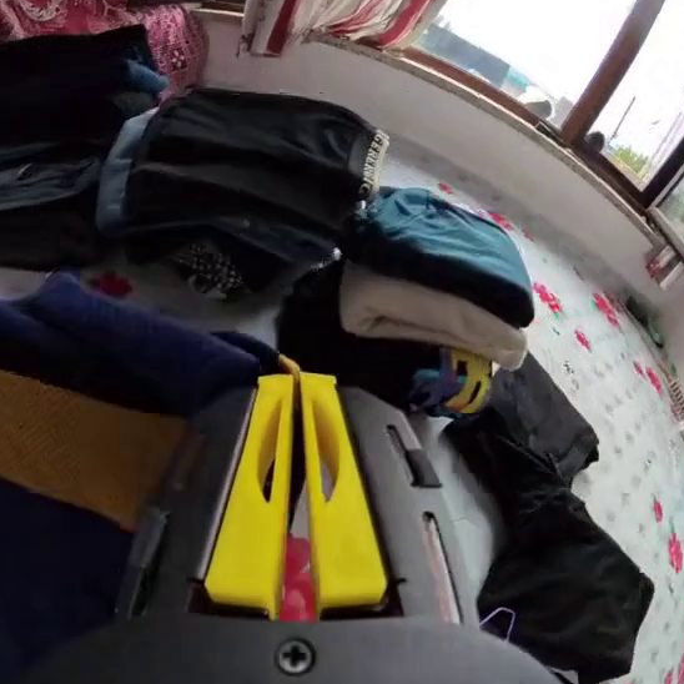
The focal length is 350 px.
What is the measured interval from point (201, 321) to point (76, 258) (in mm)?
271

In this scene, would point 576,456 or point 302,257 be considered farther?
point 576,456

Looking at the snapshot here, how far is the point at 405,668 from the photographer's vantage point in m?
0.039

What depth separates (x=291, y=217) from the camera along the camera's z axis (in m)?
0.410

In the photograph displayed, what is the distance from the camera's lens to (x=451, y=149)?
4.942ft

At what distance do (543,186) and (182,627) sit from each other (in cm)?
200.3

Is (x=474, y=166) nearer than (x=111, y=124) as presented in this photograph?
No

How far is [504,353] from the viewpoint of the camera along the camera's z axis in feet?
1.585

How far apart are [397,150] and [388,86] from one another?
0.958 ft

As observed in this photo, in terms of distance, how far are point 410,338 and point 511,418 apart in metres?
0.267

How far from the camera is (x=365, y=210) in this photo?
17.84 inches

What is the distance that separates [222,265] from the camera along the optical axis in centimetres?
48.9

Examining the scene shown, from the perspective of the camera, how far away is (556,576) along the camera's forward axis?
41.0cm

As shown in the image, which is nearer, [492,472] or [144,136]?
[144,136]

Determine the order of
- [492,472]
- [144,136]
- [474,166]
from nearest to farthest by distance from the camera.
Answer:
[144,136]
[492,472]
[474,166]

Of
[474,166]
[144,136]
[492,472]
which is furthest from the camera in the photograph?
[474,166]

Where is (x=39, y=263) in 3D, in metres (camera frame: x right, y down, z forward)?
(-0.545, -0.165, 0.485)

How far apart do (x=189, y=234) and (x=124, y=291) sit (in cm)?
21.5

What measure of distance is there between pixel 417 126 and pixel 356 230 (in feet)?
4.423

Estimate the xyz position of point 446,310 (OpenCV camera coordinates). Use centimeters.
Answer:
(13.6, -4.2, 45.6)

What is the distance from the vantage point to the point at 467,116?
138.2cm

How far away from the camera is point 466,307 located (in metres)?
0.446

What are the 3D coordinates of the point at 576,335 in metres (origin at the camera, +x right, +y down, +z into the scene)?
(0.832, -0.044, 1.124)
